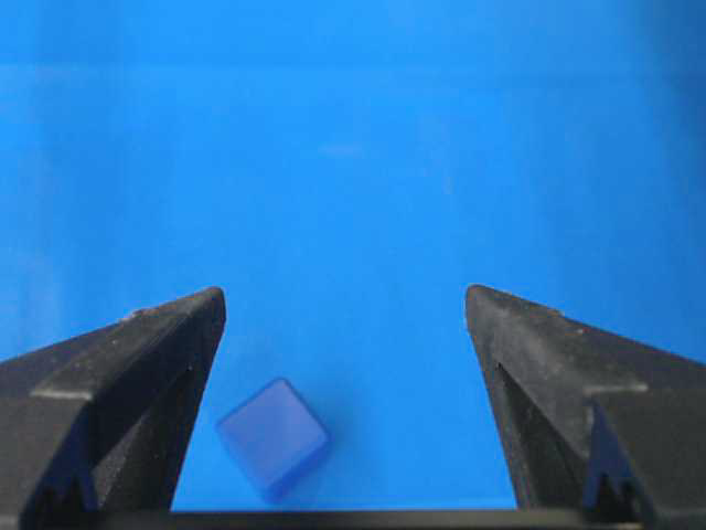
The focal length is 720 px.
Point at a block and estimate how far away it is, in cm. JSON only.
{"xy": [271, 436], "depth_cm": 32.7}
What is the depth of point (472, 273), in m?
0.41
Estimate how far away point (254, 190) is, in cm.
42.9
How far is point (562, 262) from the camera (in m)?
0.42
